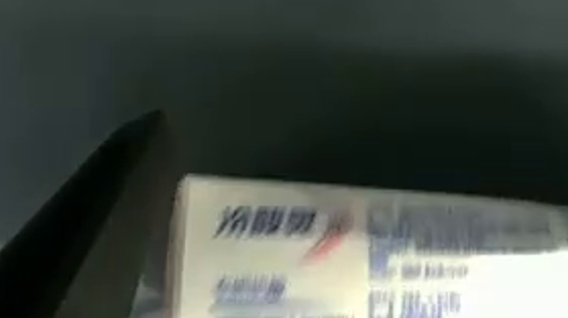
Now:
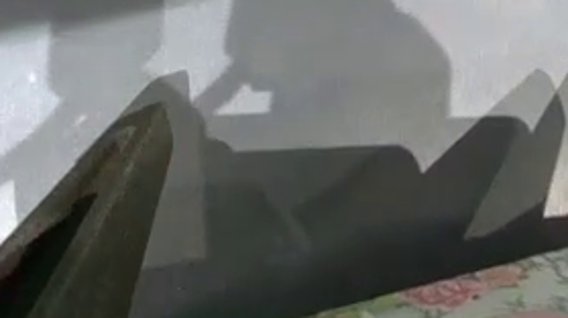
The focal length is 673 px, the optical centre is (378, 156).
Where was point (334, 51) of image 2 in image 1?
hidden
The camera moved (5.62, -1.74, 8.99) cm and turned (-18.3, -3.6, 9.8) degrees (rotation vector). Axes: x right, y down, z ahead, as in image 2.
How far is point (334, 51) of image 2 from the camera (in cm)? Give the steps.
Match in image 1: hidden, so can't triangulate
Estimated depth ≈ 16.3 cm
